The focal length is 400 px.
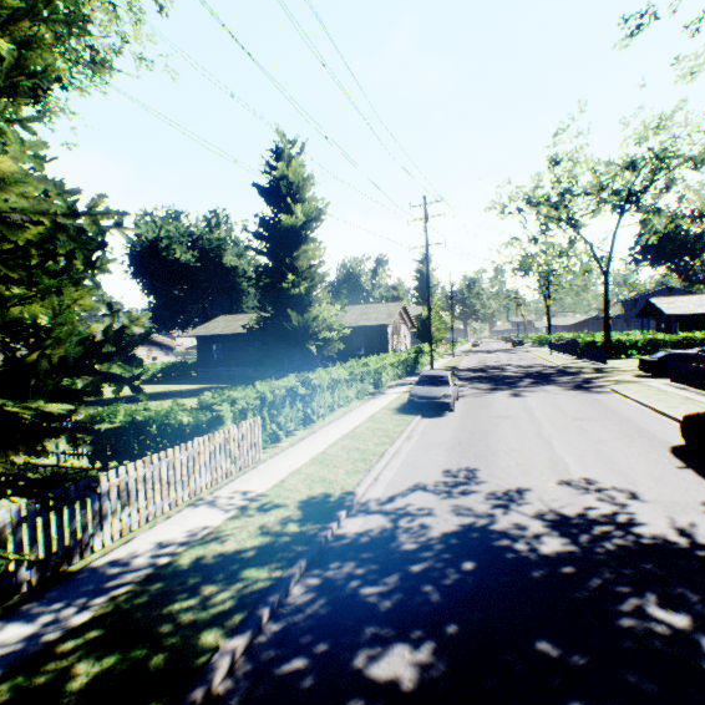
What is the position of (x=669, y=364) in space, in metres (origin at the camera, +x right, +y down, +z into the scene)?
(17.90, 0.67, 23.27)

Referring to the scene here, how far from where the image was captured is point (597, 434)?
13.0 meters

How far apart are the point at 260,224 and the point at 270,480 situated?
2563 cm

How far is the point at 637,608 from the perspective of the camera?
4.92 meters

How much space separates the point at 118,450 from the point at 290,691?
866cm

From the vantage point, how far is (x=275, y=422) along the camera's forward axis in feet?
43.2

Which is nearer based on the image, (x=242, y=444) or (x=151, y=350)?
(x=242, y=444)

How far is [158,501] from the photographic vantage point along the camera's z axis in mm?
7827

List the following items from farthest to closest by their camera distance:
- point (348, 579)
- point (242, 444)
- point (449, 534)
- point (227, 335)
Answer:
point (227, 335)
point (242, 444)
point (449, 534)
point (348, 579)

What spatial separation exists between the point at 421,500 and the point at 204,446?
16.5 feet

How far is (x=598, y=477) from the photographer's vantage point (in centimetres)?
923

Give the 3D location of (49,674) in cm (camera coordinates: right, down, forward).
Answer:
(-313, 331, 401)

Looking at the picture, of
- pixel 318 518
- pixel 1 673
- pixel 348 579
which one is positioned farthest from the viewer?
pixel 318 518

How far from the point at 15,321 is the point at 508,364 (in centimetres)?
4245

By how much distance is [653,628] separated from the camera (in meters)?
4.59

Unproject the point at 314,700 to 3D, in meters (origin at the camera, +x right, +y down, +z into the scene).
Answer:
(-0.37, 3.30, 3.79)

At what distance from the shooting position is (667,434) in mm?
12726

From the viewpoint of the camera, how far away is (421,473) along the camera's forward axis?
992 cm

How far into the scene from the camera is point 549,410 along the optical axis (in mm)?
17065

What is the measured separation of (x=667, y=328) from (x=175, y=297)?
237 feet

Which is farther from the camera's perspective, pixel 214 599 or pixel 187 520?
pixel 187 520

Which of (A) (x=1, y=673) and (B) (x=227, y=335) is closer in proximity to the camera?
(A) (x=1, y=673)

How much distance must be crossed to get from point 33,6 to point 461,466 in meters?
11.5
